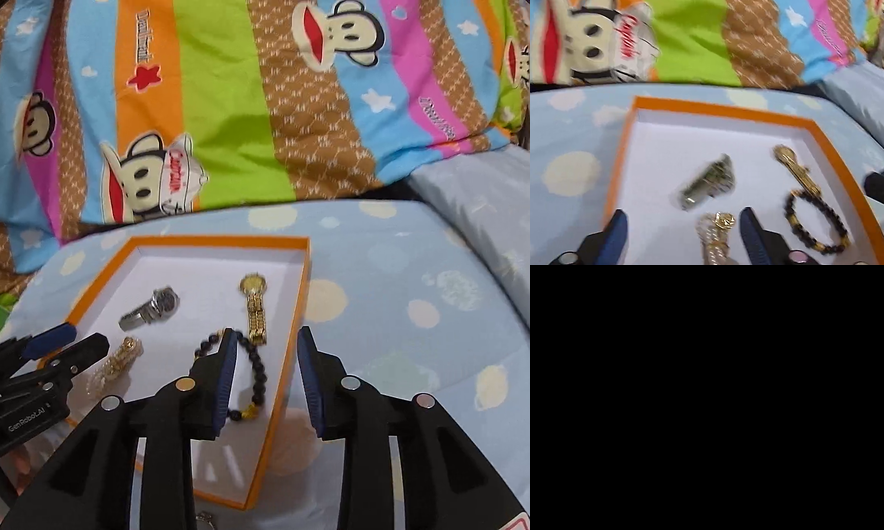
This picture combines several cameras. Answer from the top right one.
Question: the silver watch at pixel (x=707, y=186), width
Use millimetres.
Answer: about 22 millimetres

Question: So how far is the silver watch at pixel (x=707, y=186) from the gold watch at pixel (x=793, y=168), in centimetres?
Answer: about 9.9 centimetres

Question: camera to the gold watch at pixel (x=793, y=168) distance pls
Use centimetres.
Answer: about 21.2 centimetres

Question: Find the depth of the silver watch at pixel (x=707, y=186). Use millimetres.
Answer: about 176 millimetres

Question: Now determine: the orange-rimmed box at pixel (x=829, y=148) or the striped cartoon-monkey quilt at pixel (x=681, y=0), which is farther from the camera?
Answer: the striped cartoon-monkey quilt

